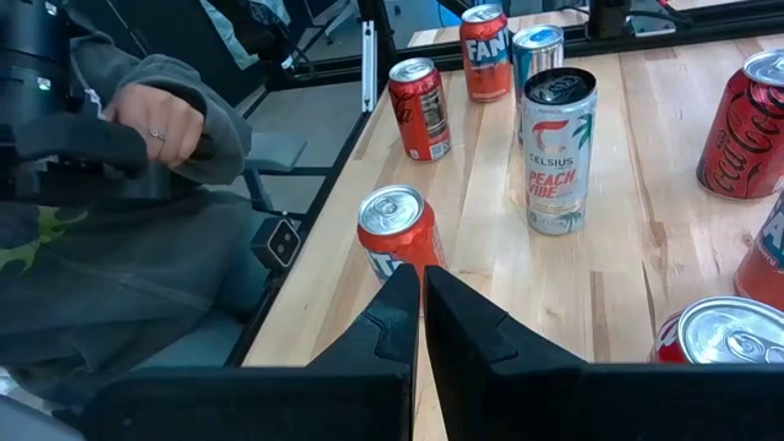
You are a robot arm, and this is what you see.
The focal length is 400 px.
If a marble started at the silver can at 730,326 and rolled straight toward the right edge of the photo, would it cross the photo's centre line? Answer: no
Is the gripper's horizontal pixel coordinate smaller or larger than the silver can at 730,326's, when x is measured from the right edge of the camera image? Answer: larger
